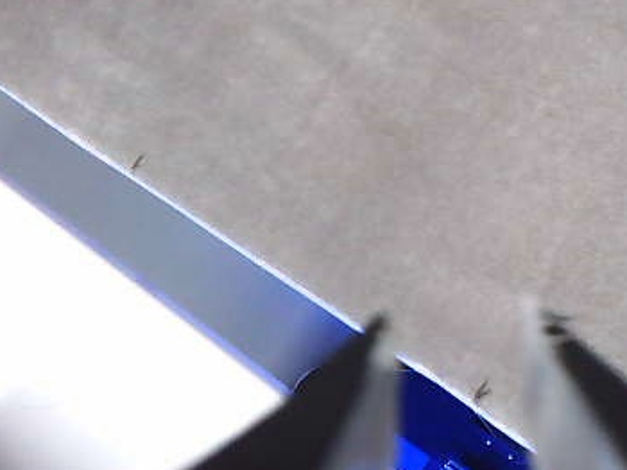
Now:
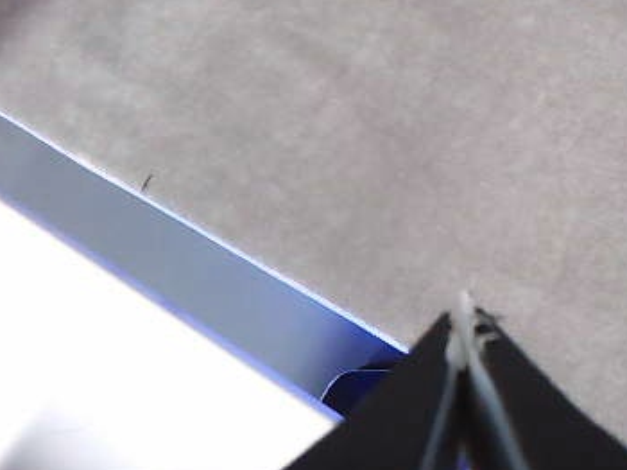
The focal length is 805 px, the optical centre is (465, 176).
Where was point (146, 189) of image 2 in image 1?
[135, 169]
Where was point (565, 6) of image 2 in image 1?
[570, 18]
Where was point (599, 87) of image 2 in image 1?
[599, 100]
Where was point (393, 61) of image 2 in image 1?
[395, 60]
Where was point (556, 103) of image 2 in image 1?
[555, 113]
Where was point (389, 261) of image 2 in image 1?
[378, 258]
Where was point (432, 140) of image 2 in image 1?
[429, 142]
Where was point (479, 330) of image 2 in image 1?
on the gripper
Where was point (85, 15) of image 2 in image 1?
out of view
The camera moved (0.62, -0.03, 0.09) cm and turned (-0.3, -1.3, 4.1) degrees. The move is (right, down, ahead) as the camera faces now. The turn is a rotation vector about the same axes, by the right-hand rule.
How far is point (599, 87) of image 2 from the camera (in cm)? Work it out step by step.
In image 1: (599, 100)
Lens distortion: small
Corrected for the turn = (599, 100) rotated by (0.3, 1.3, -4.1) degrees = (612, 85)
Disparity in x = 612 − 599 = 13 px
Pixels from centre = 612 − 465 = 147 px
Depth = (focal length × move right − pixels from centre × move ahead) ÷ disparity = (805 × 0.62 − 147 × 0.09) ÷ 13 = (499.1 − 13.23) ÷ 13 = 485.87 ÷ 13 = 37.4 cm
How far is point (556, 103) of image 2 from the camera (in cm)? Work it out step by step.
In image 1: (555, 113)
Lens distortion: small
Corrected for the turn = (555, 113) rotated by (0.3, 1.3, -4.1) degrees = (569, 102)
Disparity in x = 569 − 556 = 13 px
Pixels from centre = 569 − 465 = 104 px
Depth = (focal length × move right − pixels from centre × move ahead) ÷ disparity = (805 × 0.62 − 104 × 0.09) ÷ 13 = (499.1 − 9.36) ÷ 13 = 489.74 ÷ 13 = 37.7 cm
